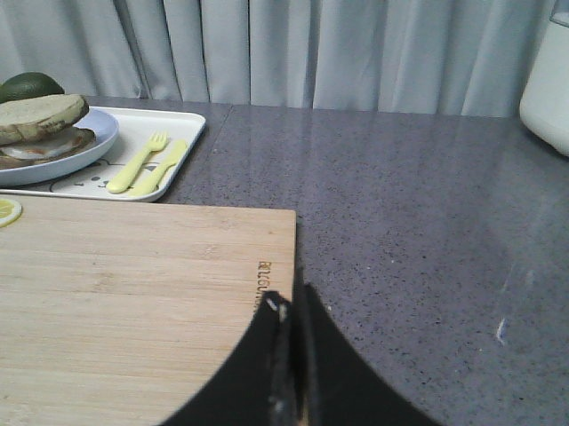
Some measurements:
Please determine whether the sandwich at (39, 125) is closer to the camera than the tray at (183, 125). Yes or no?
Yes.

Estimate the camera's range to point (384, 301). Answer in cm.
34.8

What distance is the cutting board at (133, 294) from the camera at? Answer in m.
0.321

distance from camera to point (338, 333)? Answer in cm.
8.9

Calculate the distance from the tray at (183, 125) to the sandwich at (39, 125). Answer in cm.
22.0

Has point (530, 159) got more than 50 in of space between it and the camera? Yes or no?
No.

